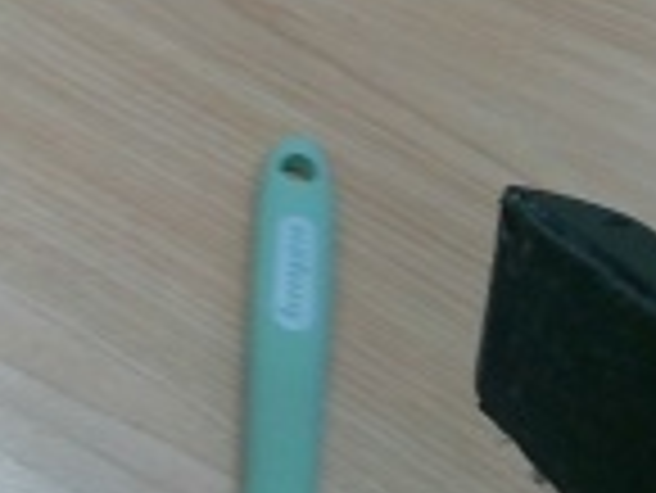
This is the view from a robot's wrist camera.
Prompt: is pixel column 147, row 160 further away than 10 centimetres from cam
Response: yes

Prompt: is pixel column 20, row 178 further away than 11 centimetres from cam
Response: yes

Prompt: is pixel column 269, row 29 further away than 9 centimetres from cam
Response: yes

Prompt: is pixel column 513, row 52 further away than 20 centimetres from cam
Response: yes

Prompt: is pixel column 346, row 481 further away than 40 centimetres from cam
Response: no

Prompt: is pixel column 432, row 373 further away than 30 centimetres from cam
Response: no

